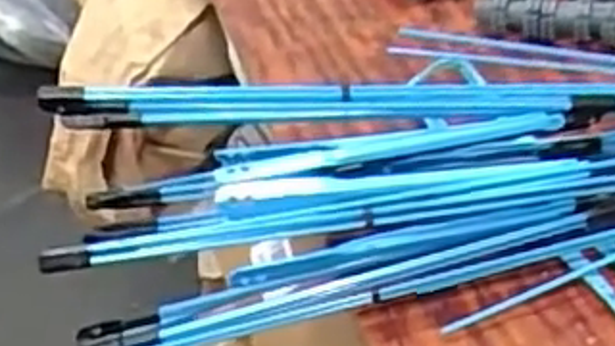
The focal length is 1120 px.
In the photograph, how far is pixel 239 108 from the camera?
46.5 centimetres

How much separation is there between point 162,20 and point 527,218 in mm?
616

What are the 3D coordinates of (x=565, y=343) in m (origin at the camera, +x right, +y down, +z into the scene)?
(0.101, 0.066, 0.427)

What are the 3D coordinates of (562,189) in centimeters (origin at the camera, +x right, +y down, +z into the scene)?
(10.6, 0.7, 46.1)

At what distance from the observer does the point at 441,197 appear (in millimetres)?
457

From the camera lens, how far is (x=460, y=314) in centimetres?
44.5

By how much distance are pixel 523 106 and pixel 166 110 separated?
0.15 m

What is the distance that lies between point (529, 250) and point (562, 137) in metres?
0.05

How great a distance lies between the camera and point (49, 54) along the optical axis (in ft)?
7.62

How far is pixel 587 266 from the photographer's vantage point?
0.45m

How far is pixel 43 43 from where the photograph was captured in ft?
7.51

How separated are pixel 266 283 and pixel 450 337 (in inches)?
3.05

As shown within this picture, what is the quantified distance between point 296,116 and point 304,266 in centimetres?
6.3

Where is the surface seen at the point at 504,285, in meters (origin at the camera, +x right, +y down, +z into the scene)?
(0.081, 0.046, 0.452)

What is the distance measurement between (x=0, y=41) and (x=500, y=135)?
79.65 inches

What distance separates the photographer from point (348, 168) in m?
0.46

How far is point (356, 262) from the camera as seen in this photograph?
45.5 centimetres

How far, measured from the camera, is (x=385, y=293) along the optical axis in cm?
45.5
